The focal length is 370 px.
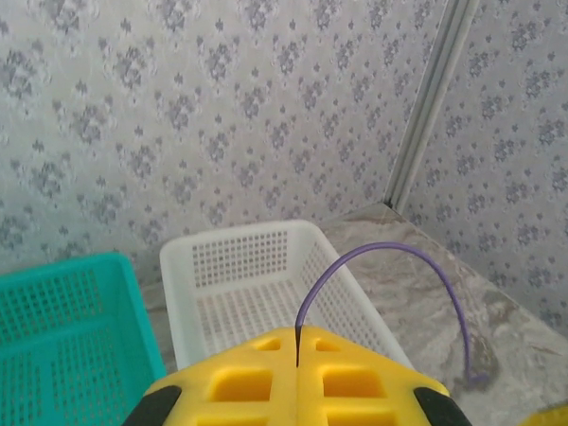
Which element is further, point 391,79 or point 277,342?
point 391,79

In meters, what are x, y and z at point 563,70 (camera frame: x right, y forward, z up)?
(0.461, 0.594, 0.235)

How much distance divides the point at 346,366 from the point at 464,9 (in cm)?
80.6

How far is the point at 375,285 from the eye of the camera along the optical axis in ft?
2.27

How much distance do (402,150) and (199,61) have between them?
21.66 inches

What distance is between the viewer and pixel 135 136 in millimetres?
498

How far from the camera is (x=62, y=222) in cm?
50.6

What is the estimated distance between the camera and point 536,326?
0.66 metres

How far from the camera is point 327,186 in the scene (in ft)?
2.60

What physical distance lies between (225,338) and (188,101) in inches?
13.74

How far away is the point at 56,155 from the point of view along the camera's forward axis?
1.492ft

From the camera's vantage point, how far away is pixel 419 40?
2.311ft

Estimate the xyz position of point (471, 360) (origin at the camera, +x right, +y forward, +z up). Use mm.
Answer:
(301, 586, -236)

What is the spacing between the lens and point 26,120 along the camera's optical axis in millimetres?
416

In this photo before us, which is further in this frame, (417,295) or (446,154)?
(446,154)

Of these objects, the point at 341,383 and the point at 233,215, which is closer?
the point at 341,383

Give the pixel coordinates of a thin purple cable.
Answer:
[390, 245]

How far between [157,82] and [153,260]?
0.30 meters
